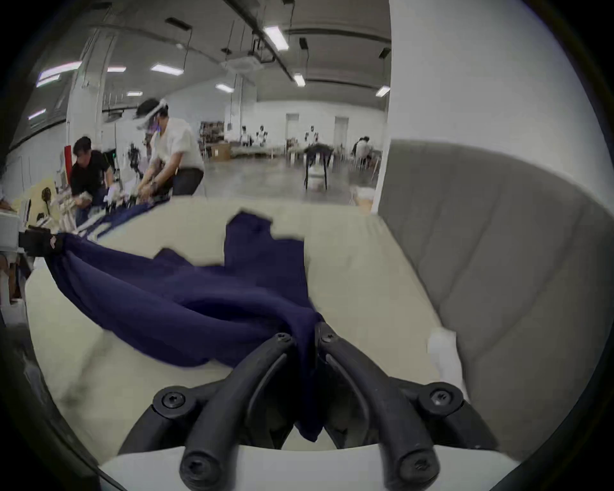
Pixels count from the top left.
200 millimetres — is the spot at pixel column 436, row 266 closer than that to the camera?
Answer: no
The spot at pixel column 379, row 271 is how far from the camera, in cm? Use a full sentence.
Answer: From where the picture was taken, the spot at pixel column 379, row 271 is about 46.8 centimetres away.
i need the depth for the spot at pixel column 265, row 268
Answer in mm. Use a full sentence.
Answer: In this image, the depth of the spot at pixel column 265, row 268 is roughly 399 millimetres.
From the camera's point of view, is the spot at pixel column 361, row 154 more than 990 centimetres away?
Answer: no
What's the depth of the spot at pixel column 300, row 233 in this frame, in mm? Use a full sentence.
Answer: In camera coordinates, the spot at pixel column 300, row 233 has a depth of 610 millimetres.
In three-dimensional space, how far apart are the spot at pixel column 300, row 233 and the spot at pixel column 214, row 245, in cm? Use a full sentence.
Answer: Taking depth into account, the spot at pixel column 300, row 233 and the spot at pixel column 214, row 245 are 28.0 centimetres apart.
